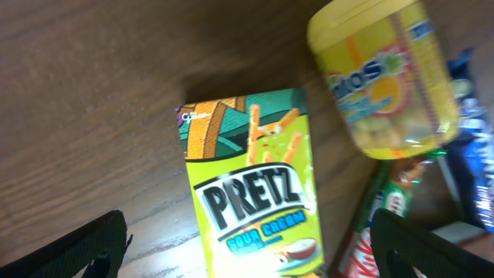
> How far to go forward till I'm level with the Oreo packet seen at (471, 150)? Answer in a sentence.
In the pointing direction, the distance still to close between the jaws and the Oreo packet seen at (471, 150) is 0.079 m.
> What left-right shift would put the TCP in line with the Oreo packet seen at (471, 150)? Answer in a sentence.
The horizontal offset in the image from the tool tip to the Oreo packet seen at (471, 150) is 0.153 m to the right.
